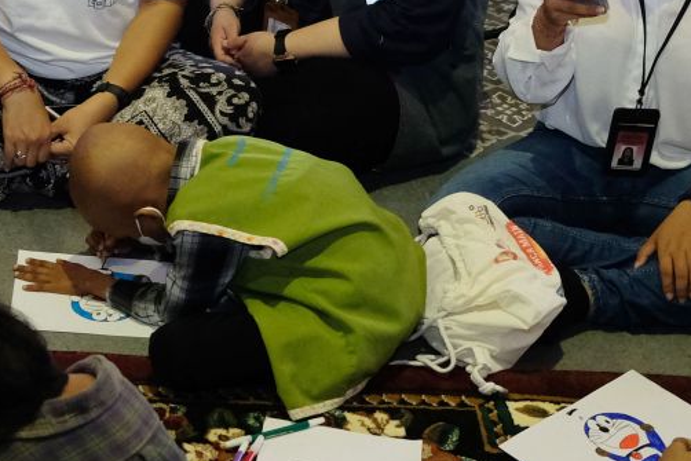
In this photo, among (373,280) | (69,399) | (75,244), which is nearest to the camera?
(69,399)

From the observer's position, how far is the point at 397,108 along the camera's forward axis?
11.0 ft

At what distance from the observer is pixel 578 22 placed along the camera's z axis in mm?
3011

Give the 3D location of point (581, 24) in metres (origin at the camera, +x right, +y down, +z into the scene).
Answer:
(0.44, -0.39, 3.01)

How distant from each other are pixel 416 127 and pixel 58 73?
0.78 meters

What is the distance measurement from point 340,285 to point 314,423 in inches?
9.3

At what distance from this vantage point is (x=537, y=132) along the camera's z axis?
325 centimetres

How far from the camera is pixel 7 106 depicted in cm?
301

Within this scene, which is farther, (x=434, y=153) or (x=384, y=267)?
(x=434, y=153)

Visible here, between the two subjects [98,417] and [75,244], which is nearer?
[98,417]

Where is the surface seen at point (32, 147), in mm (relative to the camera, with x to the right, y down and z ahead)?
(-605, -159, 2992)

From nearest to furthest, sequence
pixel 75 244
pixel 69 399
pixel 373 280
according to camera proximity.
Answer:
pixel 69 399 < pixel 373 280 < pixel 75 244

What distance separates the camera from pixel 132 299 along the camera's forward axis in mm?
2799

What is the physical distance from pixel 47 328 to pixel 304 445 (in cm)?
55

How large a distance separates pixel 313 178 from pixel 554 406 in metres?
0.59

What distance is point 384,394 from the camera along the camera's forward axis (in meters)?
2.77

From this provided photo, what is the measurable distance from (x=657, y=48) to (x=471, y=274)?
58cm

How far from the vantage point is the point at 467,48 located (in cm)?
344

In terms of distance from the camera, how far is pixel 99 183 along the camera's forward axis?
2621mm

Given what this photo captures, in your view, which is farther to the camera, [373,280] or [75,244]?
[75,244]

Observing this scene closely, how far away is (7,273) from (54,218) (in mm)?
244

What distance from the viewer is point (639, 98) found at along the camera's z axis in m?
3.04

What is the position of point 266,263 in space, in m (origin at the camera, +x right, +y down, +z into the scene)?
(-0.13, 0.06, 2.67)
